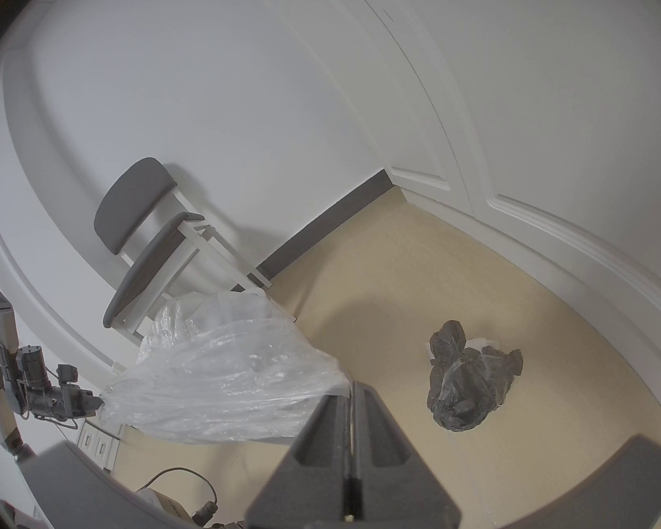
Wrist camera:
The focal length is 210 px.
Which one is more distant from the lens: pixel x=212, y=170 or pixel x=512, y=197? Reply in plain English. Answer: Pixel x=212, y=170 lies farther out.
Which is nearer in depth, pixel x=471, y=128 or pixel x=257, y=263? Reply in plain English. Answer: That would be pixel x=471, y=128.
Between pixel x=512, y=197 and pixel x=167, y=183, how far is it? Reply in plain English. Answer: About 99.8 cm apart.
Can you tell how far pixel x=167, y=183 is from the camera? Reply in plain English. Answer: It's 65.5 cm away.
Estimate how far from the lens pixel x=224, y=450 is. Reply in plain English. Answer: It's roughly 40.1 cm from the lens.
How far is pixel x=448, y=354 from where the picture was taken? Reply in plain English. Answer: Its depth is about 14.7 cm.
